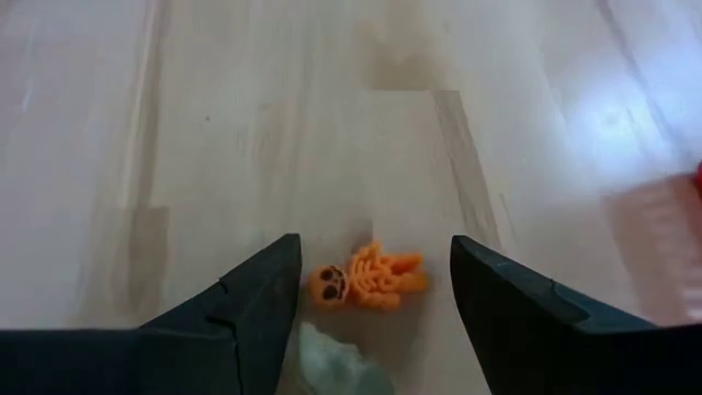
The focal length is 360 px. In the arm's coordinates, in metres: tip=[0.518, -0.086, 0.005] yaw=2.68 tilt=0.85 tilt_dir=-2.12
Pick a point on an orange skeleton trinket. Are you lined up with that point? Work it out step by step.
Orange skeleton trinket: pixel (364, 277)
Spot straight below the gripper: (383, 255)
Error right in the picture ≈ -0.007 m
Error up in the picture ≈ -0.008 m
Picture right, in the arm's axes = (cos(yaw), sin(yaw)) = (cos(2.68), sin(2.68)) = (-0.895, 0.445)
Picture up, in the arm's axes = (-sin(yaw), cos(yaw)) = (-0.445, -0.895)
Move = error right · picture right + error up · picture up = -0.007 · (-0.895, 0.445) + (-0.008) · (-0.445, -0.895) = (0.010, 0.004) m
Goal = tip + move = (0.518, -0.086) + (0.010, 0.004) = (0.528, -0.082) m
Distance to move = √(0.010² + 0.004²) = 0.011 m
Lined up (within 0.02 m)? 0.011 < 0.02, so yes
